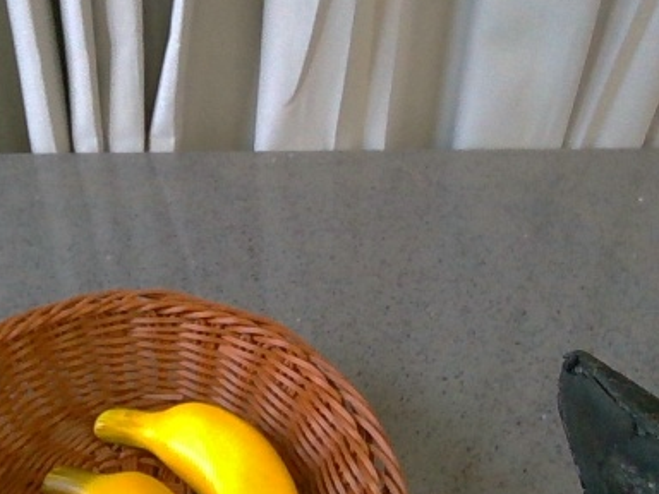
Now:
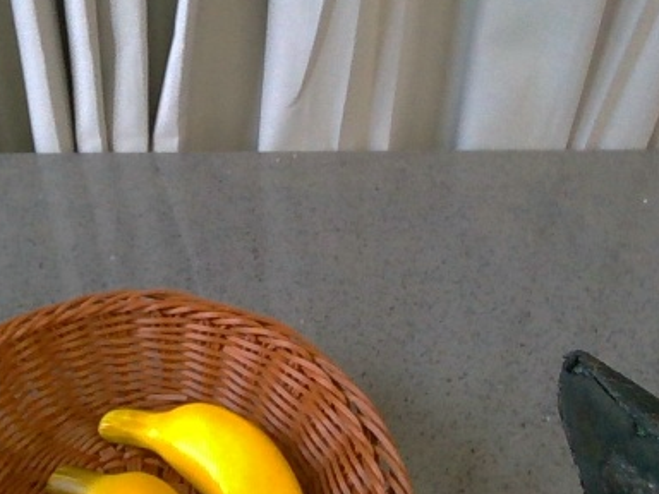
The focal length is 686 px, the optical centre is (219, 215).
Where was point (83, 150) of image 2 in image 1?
[79, 150]
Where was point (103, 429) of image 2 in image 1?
[99, 429]
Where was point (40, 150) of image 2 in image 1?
[36, 150]
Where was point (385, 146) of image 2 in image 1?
[381, 145]
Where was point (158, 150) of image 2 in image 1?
[154, 149]
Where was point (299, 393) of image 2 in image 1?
[294, 392]
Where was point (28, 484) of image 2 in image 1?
[24, 484]
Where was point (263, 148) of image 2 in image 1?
[259, 147]
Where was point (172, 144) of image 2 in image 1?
[168, 144]
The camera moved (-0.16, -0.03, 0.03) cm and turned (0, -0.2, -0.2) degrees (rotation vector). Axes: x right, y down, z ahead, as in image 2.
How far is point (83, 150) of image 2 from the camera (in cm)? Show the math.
Same point in image 1: (79, 150)
Lens distortion: small
With the camera's turn undone = (79, 150) rotated by (0, 0.2, 0.2) degrees = (82, 150)
Shift in x = 82 - 83 = -1 px, too small to triangulate
Depth ≈ 66.0 cm
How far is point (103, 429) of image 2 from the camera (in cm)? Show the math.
Same point in image 1: (99, 429)
Lens distortion: small
With the camera's turn undone = (99, 429) rotated by (0, 0.2, 0.2) degrees = (101, 428)
Shift in x = 101 - 103 = -2 px, too small to triangulate
Depth ≈ 34.1 cm
